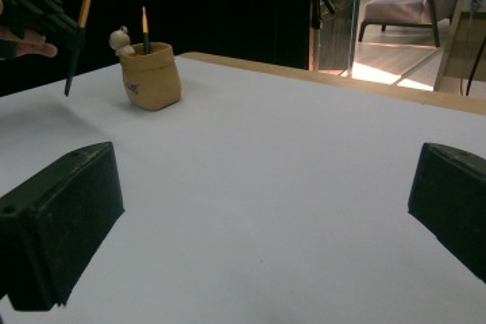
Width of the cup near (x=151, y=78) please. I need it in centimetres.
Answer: approx. 7.2 centimetres
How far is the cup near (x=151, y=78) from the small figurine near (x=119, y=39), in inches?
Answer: approx. 2.6 inches
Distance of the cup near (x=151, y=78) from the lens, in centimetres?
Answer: approx. 38.7 centimetres
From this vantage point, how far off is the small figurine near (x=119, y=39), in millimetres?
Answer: approx. 386 millimetres
